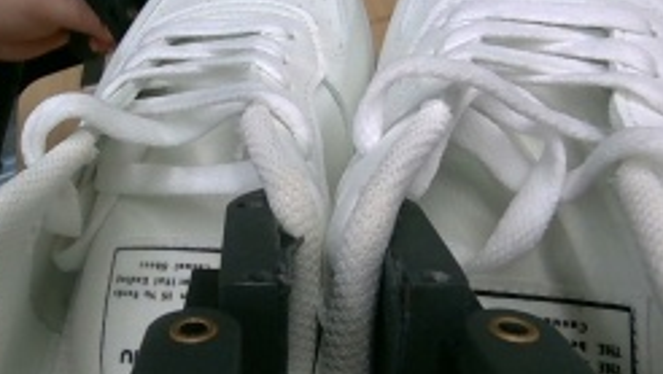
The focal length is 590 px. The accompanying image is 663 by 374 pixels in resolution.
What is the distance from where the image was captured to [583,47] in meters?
0.131

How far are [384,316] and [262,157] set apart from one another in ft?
0.115

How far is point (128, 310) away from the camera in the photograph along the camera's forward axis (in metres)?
0.132

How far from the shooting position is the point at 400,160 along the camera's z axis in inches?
3.89

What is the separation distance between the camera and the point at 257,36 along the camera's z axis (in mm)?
150

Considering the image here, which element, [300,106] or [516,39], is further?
[516,39]

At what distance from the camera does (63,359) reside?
13.6cm

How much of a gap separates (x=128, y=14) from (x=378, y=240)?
253mm

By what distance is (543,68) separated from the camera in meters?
0.128

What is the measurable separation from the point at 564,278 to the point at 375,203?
0.052 meters

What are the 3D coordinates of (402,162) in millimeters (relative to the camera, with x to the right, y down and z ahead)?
(11, -4, 98)

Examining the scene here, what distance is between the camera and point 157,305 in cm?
13.1

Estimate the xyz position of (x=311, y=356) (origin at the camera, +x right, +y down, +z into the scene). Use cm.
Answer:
(-0.3, 2.8, 9.5)

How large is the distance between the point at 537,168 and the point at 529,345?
0.172 ft

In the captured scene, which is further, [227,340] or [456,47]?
[456,47]

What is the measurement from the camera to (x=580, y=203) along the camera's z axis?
11.4 cm

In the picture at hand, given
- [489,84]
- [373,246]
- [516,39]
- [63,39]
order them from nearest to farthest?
1. [373,246]
2. [489,84]
3. [516,39]
4. [63,39]

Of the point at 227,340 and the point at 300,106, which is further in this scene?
the point at 300,106

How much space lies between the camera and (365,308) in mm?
92

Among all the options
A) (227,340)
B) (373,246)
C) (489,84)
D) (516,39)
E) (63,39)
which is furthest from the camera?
(63,39)

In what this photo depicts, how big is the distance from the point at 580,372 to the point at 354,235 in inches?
1.46

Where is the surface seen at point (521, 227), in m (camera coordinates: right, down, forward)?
(0.036, 0.008, 0.117)
